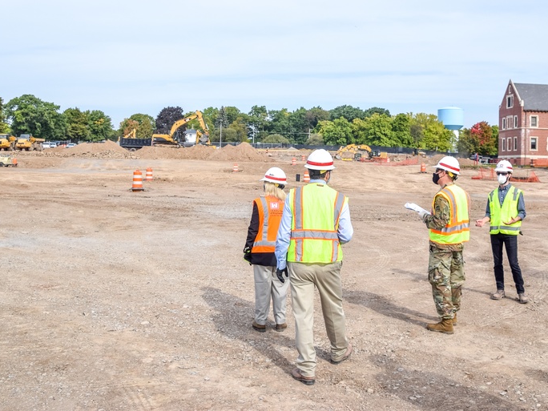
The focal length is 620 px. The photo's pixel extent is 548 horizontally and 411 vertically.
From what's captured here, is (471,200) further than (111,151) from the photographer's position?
No

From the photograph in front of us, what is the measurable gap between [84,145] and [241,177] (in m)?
35.0

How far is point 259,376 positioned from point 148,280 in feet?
15.5

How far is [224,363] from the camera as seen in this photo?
632 cm

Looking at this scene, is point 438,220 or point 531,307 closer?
point 438,220

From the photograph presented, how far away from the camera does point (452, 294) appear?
25.1 feet

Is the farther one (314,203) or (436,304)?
(436,304)

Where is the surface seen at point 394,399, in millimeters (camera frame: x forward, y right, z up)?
(5356, 1045, -1680)

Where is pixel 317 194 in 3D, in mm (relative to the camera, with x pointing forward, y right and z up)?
(5822, 411, 105)

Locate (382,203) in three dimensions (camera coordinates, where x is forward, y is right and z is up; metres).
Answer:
(24.79, 4.36, 0.06)

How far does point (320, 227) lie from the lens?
19.1 ft

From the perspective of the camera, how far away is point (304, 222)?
5826mm

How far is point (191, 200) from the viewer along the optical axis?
24.2m

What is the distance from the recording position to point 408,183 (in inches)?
1453

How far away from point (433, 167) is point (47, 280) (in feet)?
159

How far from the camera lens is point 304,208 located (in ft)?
19.1

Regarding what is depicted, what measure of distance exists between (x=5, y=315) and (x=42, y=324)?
71 centimetres

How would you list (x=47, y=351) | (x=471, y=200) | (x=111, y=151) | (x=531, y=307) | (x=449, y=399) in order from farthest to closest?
(x=111, y=151)
(x=471, y=200)
(x=531, y=307)
(x=47, y=351)
(x=449, y=399)

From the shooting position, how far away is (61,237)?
14.8 m

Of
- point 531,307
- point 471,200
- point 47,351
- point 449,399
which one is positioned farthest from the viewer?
point 471,200

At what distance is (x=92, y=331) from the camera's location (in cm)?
738

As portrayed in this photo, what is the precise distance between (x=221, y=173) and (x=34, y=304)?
32488 mm

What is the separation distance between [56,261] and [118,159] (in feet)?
152
